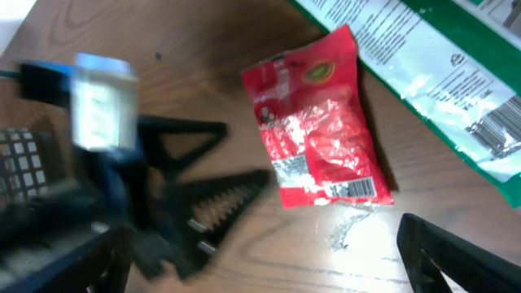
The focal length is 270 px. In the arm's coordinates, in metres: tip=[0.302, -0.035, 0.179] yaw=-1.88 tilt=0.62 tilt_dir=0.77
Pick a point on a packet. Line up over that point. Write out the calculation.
Packet: pixel (321, 122)
Where the gripper would land: (358, 162)
Offset right in the image ≈ -0.033 m
Offset up in the image ≈ 0.035 m
Image right, in the arm's axes = (cos(yaw), sin(yaw)) = (cos(-1.88), sin(-1.88)) = (-0.304, -0.953)
Image up, in the arm's axes = (-sin(yaw), cos(yaw)) = (0.953, -0.304)
Move = offset right × image right + offset up × image up = -0.033 × (-0.304, -0.953) + 0.035 × (0.953, -0.304) = (0.043, 0.021) m
Target = tip + move = (0.302, -0.035) + (0.043, 0.021) = (0.345, -0.014) m
Distance to move = √(0.043² + 0.021²) = 0.048 m
Lined up before the move (within 0.02 m)? 0.048 ≥ 0.02, so no
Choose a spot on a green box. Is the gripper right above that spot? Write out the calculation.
Green box: pixel (439, 66)
Where the gripper would land: (358, 162)
Offset right in the image ≈ 0.052 m
Offset up in the image ≈ 0.080 m
Image right, in the arm's axes = (cos(yaw), sin(yaw)) = (cos(-1.88), sin(-1.88)) = (-0.304, -0.953)
Image up, in the arm's axes = (-sin(yaw), cos(yaw)) = (0.953, -0.304)
Move = offset right × image right + offset up × image up = 0.052 × (-0.304, -0.953) + 0.080 × (0.953, -0.304) = (0.060, -0.074) m
Target = tip + move = (0.302, -0.035) + (0.060, -0.074) = (0.362, -0.109) m
Distance to move = √(0.060² + (-0.074)²) = 0.095 m
Lined up (within 0.02 m)? 0.095 ≥ 0.02, so no
